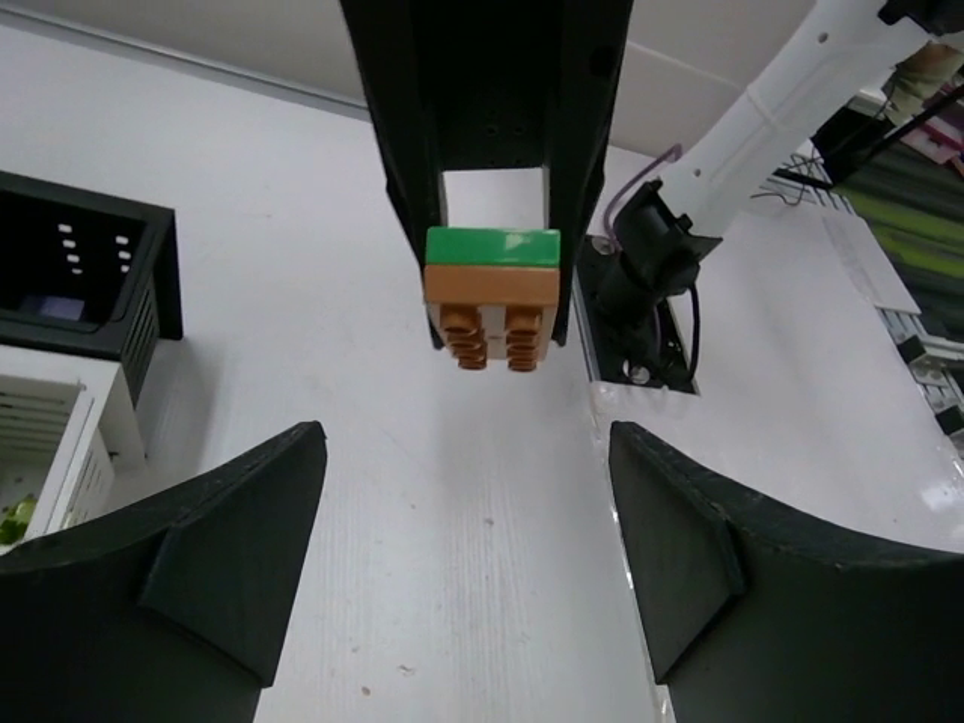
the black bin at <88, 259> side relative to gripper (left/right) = Left.
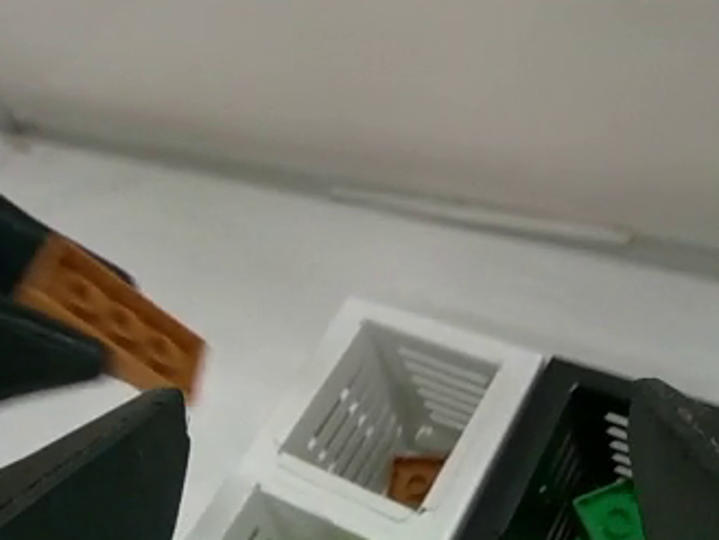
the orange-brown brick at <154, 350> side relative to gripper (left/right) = Left.
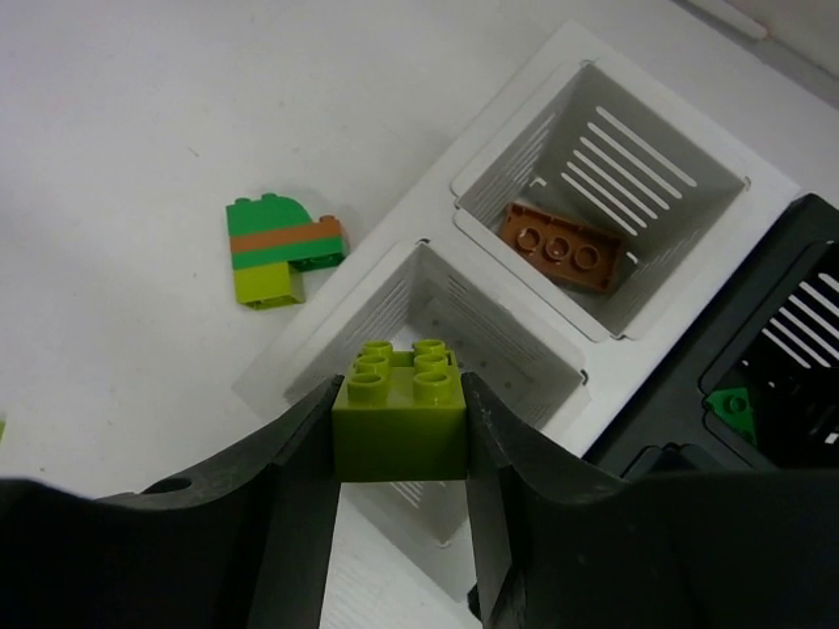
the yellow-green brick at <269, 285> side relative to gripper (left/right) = Left.
